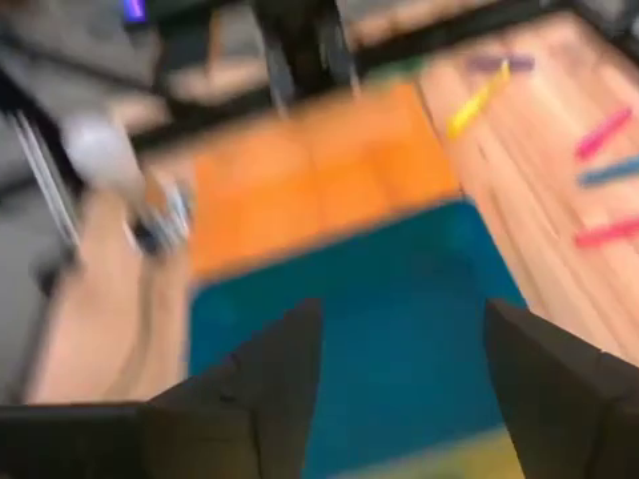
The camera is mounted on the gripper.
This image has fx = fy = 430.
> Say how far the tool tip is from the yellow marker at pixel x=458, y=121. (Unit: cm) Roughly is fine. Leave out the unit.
44
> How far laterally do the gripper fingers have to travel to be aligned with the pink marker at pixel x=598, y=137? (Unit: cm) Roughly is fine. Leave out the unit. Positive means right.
+23
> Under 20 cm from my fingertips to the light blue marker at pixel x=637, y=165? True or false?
False
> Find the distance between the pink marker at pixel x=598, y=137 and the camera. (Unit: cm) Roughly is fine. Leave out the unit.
44
